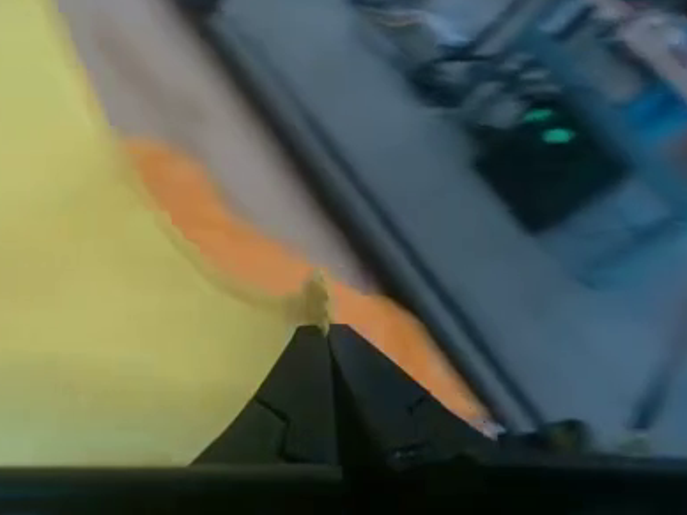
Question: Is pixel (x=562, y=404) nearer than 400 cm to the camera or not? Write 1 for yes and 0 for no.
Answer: 1

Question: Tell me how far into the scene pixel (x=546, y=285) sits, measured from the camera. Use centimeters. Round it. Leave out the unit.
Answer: 261

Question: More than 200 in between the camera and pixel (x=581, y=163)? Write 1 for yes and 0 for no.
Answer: 0

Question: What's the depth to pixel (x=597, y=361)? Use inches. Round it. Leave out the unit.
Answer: 99

